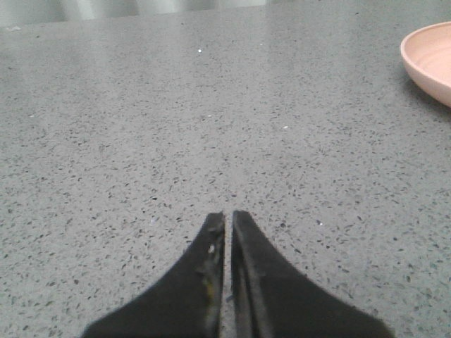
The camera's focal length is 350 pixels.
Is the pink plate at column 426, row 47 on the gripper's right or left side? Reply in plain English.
Going by the photo, right.

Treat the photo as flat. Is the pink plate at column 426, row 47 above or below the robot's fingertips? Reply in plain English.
In the photo, the pink plate at column 426, row 47 is above the robot's fingertips.

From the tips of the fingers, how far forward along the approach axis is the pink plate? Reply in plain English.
Roughly 0.231m.

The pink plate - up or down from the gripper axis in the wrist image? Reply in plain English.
Up in the wrist-cam view.

